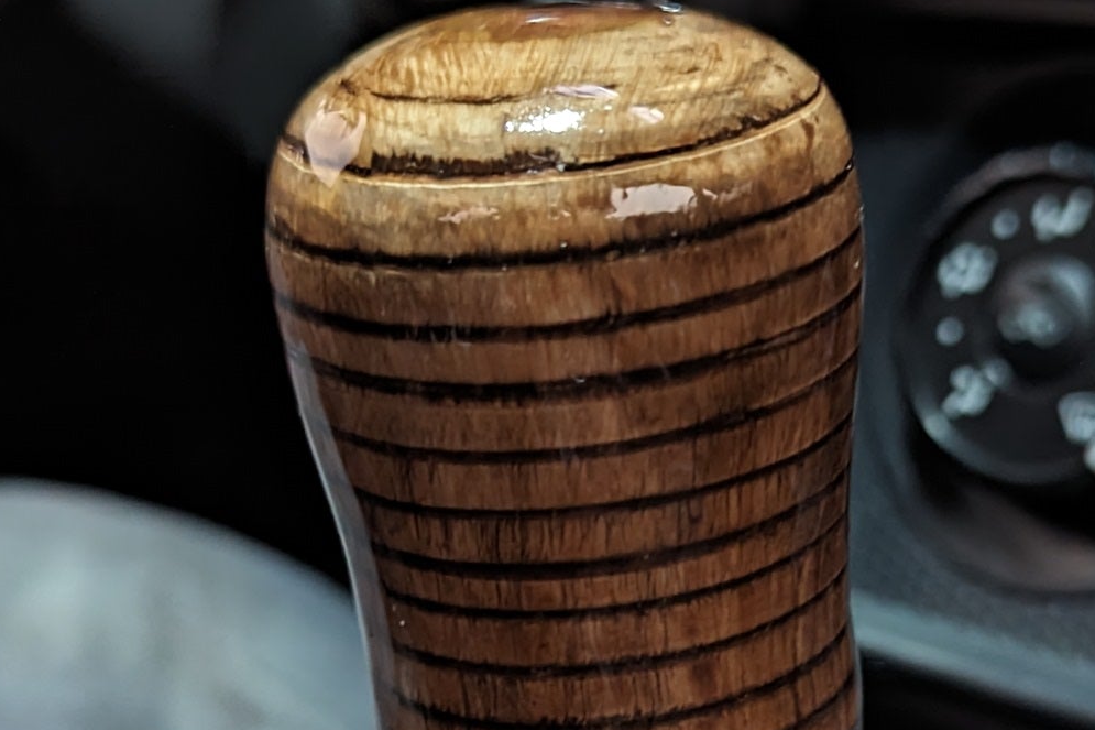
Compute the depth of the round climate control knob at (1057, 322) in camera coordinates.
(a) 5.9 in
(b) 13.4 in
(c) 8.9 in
(b) 13.4 in
